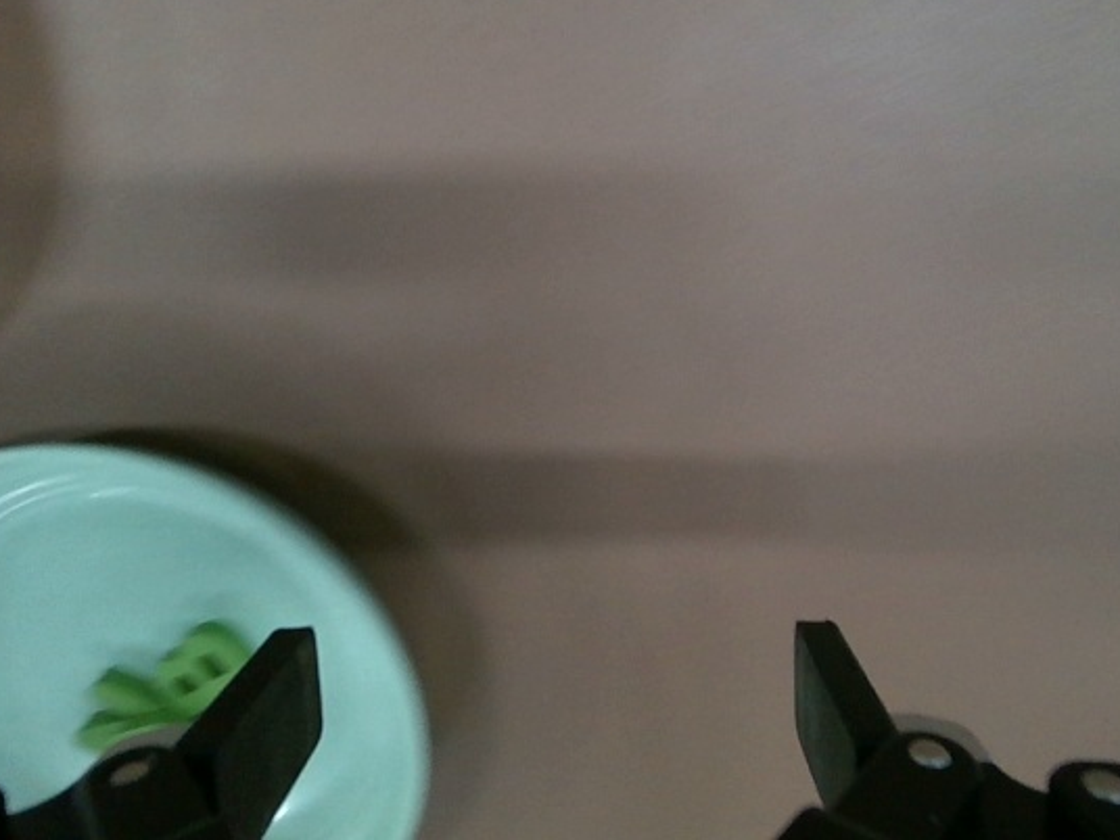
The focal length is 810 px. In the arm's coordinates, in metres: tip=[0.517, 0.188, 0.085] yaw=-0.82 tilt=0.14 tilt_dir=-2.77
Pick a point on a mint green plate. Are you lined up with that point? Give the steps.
Mint green plate: at (86, 556)
Going straight down, the gripper lands at: (589, 461)
Gap right in the image ≈ -0.164 m
Gap up in the image ≈ -0.032 m
Image right, in the arm's axes = (cos(yaw), sin(yaw)) = (cos(-0.82), sin(-0.82)) = (0.682, -0.731)
Image up, in the arm's axes = (-sin(yaw), cos(yaw)) = (0.731, 0.682)
Move = gap right × image right + gap up × image up = -0.164 × (0.682, -0.731) + (-0.032) × (0.731, 0.682) = (-0.135, 0.098) m
Target = tip + move = (0.517, 0.188) + (-0.135, 0.098) = (0.382, 0.286) m
Length of the move = √((-0.135)² + 0.098²) = 0.167 m
Lined up (within 0.02 m)? 0.167 ≥ 0.02, so no
